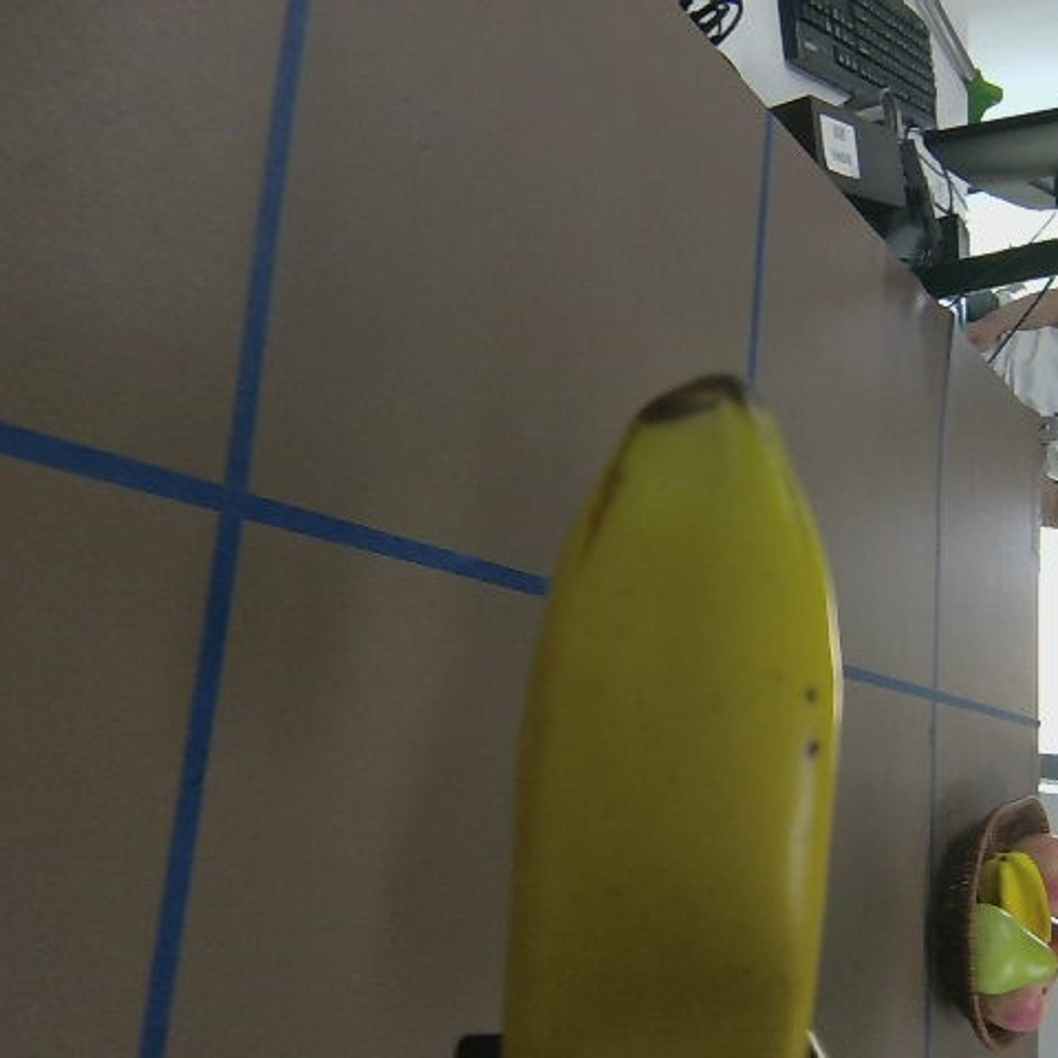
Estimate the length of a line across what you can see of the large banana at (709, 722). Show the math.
Physical size: about 3.3 cm
Opposite edges: (527, 712), (837, 730)
Apparent size = sqrt((837 - 527)^2 + (730 - 712)^2) = 311 px
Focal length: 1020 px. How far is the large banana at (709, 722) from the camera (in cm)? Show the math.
Distance = focal length * physical size / apparent size = 1020 * 3.3 / 311 = 10.8 cm
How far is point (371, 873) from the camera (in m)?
0.431
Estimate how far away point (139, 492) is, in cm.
35.6
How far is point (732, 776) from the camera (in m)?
0.102
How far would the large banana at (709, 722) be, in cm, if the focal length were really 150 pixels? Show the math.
Distance = focal length * physical size / apparent size = 150 * 3.3 / 311 = 1.6 cm
